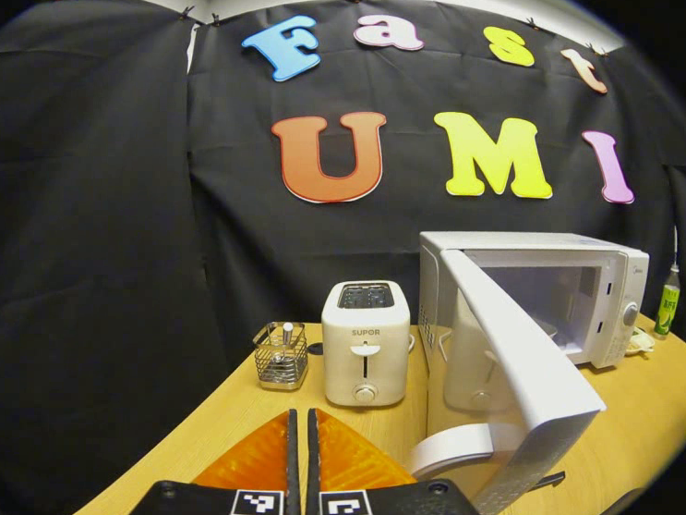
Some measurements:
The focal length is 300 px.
Estimate the camera's range to the spot at (130, 300). A rough figure will do. Answer: It's 0.57 m away.
Please report the distance between the lens and the spot at (313, 282). A rough figure will do. Answer: It's about 0.77 m away.
distance from camera to the spot at (217, 336)? A rough figure will do. Answer: 0.78 m or so.
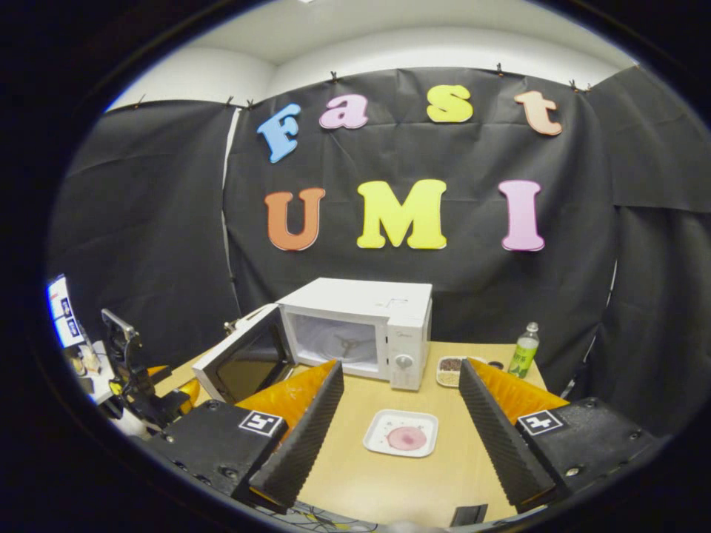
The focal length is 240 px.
Estimate the camera's range to the spot at (379, 129). A rough figure will do. Answer: It's 0.86 m away.
Please report the distance between the lens and the spot at (476, 264). A rough figure will do. Answer: It's about 0.83 m away.
distance from camera to the spot at (389, 275)? A rough figure will do. Answer: 0.96 m or so.
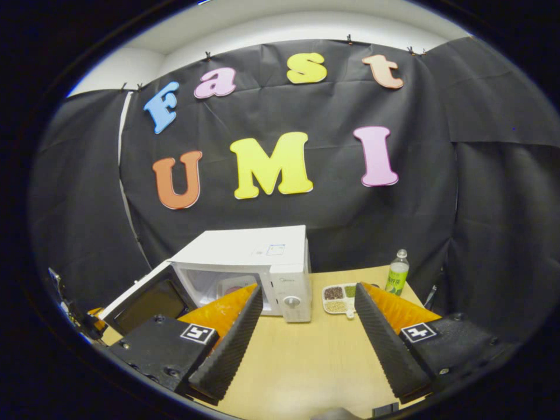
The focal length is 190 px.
Estimate the camera's range to the spot at (272, 111). A rough figure will do. Answer: It's 0.76 m away.
Please report the distance between the lens and the spot at (223, 244). A rough figure will do. Answer: It's about 0.60 m away.
distance from camera to the spot at (244, 325)? A rough figure will do. Answer: 0.09 m or so.
